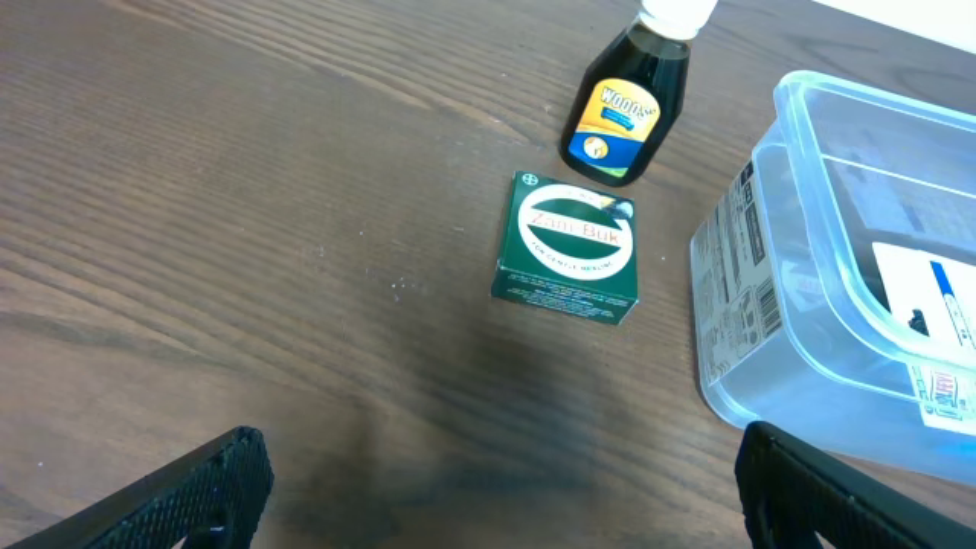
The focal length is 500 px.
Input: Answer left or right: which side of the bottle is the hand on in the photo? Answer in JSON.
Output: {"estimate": "left"}
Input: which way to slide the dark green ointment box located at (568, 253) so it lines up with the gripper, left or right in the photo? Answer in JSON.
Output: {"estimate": "left"}
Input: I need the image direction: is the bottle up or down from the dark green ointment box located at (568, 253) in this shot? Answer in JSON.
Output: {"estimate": "up"}
